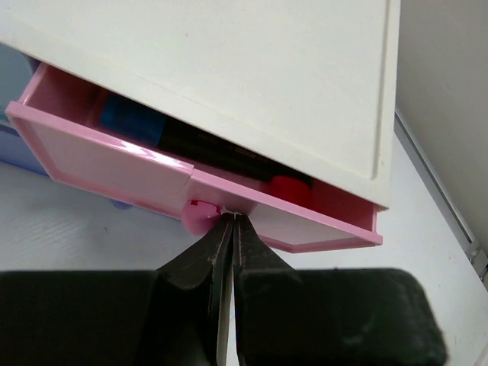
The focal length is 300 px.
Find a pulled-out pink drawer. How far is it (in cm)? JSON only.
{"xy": [130, 167], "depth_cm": 11.2}
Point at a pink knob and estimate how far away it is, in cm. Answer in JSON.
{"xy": [200, 215], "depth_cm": 13.3}
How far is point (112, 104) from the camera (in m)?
0.14
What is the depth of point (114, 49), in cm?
10.2
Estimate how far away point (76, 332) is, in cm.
3.0
